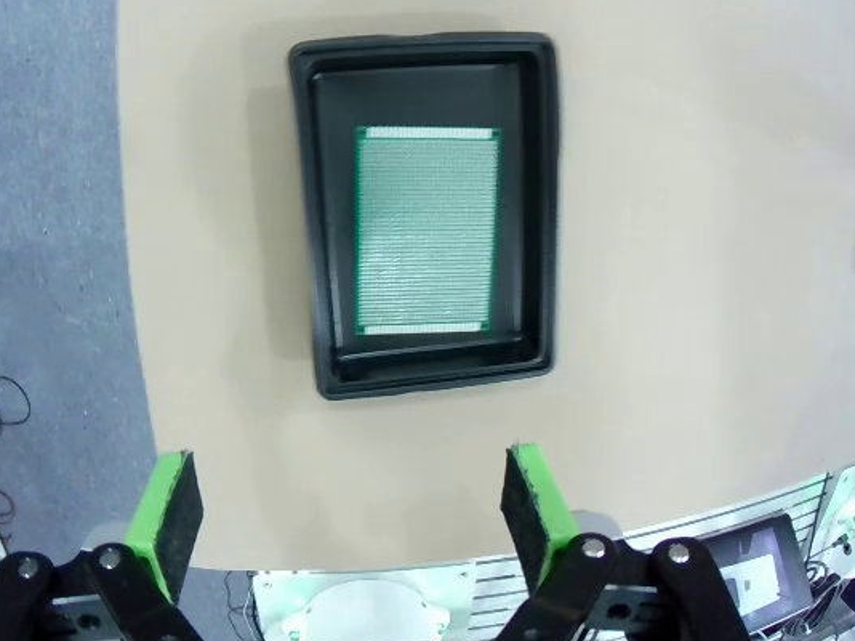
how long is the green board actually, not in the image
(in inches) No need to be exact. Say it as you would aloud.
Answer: five inches
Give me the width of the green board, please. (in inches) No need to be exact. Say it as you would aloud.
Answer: three inches
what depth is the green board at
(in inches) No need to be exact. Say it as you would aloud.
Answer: thirteen inches
